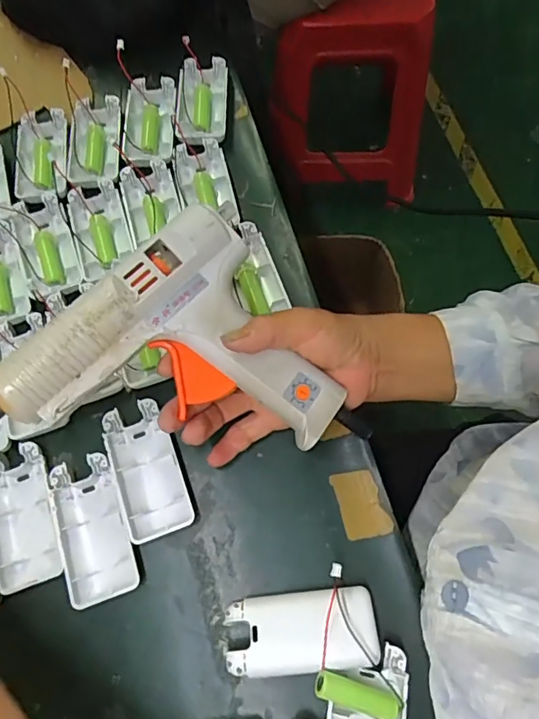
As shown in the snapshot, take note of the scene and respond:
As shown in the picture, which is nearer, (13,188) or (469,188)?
(13,188)

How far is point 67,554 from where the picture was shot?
0.34m

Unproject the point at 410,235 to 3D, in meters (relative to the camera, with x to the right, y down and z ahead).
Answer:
(0.355, -0.314, 1.263)

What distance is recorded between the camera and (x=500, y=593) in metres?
0.22

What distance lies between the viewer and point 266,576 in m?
0.34

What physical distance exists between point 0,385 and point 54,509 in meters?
0.11

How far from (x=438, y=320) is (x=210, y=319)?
0.16 meters

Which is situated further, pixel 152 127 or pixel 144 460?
pixel 152 127

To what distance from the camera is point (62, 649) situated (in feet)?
1.06

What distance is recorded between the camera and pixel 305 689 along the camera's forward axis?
1.055 ft

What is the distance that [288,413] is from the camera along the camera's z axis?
0.32 meters

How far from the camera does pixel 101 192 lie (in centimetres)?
42.4

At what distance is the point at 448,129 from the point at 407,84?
0.39 metres

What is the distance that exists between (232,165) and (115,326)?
21.4 cm

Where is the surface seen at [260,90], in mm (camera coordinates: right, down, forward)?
(-18, -513, 953)

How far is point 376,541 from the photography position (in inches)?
13.44

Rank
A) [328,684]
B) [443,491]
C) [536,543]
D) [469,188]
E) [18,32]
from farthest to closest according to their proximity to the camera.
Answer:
[469,188] → [18,32] → [443,491] → [328,684] → [536,543]

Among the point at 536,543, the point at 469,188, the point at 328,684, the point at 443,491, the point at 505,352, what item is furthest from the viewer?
the point at 469,188

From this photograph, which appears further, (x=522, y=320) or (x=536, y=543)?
(x=522, y=320)

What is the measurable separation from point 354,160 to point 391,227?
0.21m

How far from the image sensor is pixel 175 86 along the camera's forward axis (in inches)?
17.81

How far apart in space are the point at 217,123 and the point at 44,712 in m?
0.46

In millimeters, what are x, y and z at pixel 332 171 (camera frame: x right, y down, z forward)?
(143, -428, 1140)
